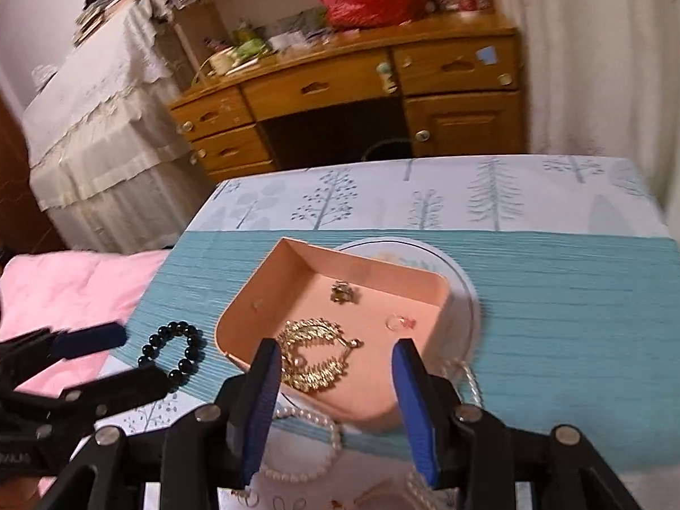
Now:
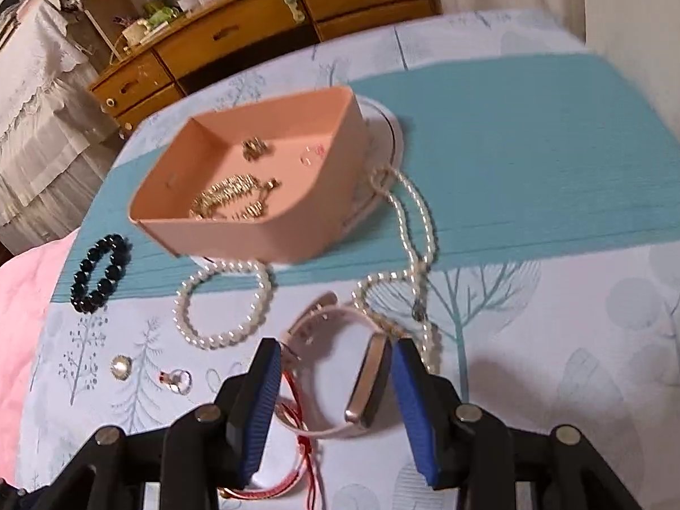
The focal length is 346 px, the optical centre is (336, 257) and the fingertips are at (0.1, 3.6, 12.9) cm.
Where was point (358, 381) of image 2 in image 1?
out of view
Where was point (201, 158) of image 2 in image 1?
[287, 280]
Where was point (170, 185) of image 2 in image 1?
[256, 307]
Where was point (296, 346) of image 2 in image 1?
out of view
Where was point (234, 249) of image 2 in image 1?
[312, 403]
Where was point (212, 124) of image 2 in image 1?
[304, 252]
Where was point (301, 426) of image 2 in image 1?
out of view
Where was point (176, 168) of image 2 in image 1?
[263, 291]
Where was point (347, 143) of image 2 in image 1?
[431, 327]
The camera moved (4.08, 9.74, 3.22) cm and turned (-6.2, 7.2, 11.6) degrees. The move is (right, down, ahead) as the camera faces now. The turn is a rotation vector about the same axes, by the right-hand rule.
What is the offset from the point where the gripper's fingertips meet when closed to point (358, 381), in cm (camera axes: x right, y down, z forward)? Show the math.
Same point in image 1: out of view, so can't triangulate
Estimated depth ≈ 13.8 cm
Right of the camera ≈ 0.9 cm
Down from the camera ≈ 5.2 cm
Offset = (right, down, depth) − fingertips = (0.9, 5.2, 13.8) − (0.1, 3.6, 12.9) = (0.8, 1.6, 0.9) cm
Between the fingers? maybe
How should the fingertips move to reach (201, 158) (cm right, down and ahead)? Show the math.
Same point in image 1: (287, 280)
Lens distortion: too large to triangulate
Estimated depth ≈ 30.9 cm
Right of the camera ≈ -13.2 cm
Down from the camera ≈ -9.7 cm
Offset = (right, down, depth) − fingertips = (-13.2, -9.7, 30.9) − (0.1, 3.6, 12.9) = (-13.3, -13.3, 18.0) cm
Between the fingers? no
